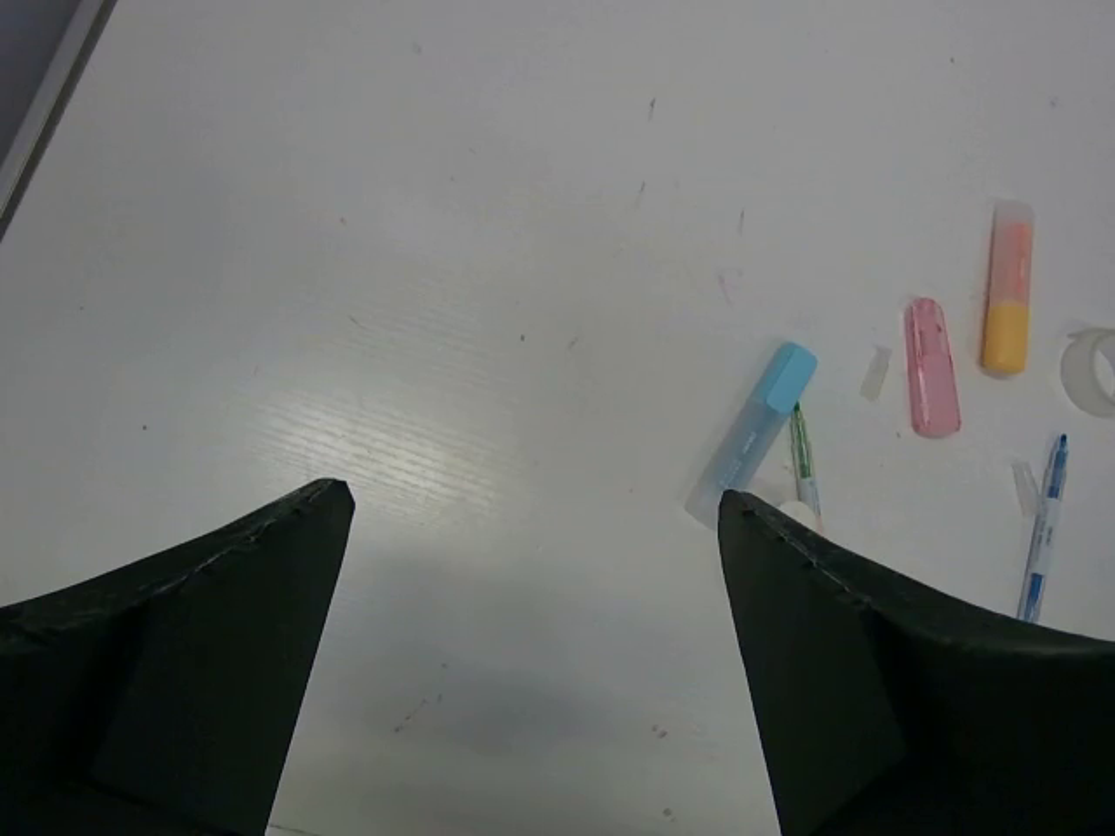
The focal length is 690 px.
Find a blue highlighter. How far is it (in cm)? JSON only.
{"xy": [791, 366], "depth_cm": 38.5}
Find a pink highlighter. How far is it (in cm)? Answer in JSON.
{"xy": [934, 404], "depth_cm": 40.3}
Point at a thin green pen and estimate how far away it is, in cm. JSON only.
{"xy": [798, 439], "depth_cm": 39.4}
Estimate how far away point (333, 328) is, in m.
0.358
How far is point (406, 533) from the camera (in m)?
0.349
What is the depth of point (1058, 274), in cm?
44.9
